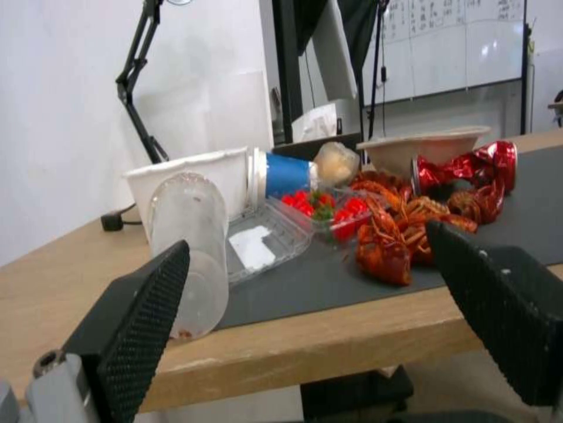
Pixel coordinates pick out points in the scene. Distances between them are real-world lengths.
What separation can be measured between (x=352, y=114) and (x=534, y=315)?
294.8cm

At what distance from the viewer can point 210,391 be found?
0.202m

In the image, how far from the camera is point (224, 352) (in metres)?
0.206

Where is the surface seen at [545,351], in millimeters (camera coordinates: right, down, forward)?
(64, 24, 70)

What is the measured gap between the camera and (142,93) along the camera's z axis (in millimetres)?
781

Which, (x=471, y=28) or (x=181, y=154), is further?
(x=471, y=28)

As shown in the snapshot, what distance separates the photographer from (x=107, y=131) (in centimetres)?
79.9

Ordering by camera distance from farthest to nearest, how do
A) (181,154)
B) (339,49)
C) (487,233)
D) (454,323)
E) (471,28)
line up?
(471,28)
(339,49)
(181,154)
(487,233)
(454,323)

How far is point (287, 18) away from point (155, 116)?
51.4 centimetres

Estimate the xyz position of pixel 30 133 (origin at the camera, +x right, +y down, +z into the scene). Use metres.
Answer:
(-0.712, -0.180, 0.788)

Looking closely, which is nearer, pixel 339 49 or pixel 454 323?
pixel 454 323

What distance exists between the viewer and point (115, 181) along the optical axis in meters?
0.828

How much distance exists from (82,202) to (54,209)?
8.6cm

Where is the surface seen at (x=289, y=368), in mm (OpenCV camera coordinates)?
(4, 79, 200)

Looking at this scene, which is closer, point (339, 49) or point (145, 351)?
point (145, 351)

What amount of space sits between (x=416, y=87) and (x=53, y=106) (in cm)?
266.7

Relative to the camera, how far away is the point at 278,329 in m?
0.218

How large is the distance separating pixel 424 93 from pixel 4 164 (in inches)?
112.09

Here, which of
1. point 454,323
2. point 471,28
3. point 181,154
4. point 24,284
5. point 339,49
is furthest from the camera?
point 471,28

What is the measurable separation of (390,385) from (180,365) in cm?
111.3

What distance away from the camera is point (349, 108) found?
2.823m

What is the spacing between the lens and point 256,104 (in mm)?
764

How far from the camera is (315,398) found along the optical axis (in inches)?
43.82
